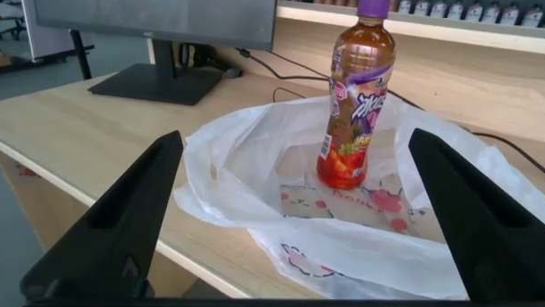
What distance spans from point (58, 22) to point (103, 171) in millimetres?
403

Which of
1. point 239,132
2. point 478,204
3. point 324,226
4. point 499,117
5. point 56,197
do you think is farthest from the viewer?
point 56,197

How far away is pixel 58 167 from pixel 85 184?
6.5cm

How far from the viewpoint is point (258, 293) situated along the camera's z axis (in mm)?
256

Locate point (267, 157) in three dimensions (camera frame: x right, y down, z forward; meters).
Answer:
(-0.006, 0.005, 0.381)

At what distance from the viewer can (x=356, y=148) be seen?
13.41 inches

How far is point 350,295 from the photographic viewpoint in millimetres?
241

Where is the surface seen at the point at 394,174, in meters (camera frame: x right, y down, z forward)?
(0.156, 0.026, 0.372)

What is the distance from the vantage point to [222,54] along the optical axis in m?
0.723

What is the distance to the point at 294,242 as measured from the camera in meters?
0.253

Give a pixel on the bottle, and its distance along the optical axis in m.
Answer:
[358,88], 0.299 m

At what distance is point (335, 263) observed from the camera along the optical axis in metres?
0.247

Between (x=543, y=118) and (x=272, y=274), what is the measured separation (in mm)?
538

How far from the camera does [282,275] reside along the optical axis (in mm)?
266

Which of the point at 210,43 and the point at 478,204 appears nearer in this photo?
the point at 478,204

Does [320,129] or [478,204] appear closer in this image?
[478,204]

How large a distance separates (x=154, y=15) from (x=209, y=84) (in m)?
0.162

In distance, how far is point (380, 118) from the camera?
0.385 m
